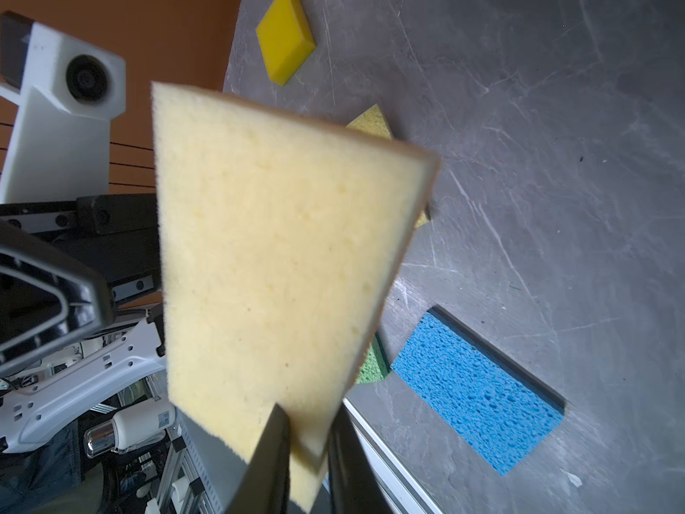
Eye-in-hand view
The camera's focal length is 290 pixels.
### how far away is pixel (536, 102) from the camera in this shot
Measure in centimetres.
Approximately 24.5 centimetres

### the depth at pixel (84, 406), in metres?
Approximately 0.332 metres

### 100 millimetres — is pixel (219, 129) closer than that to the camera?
Yes

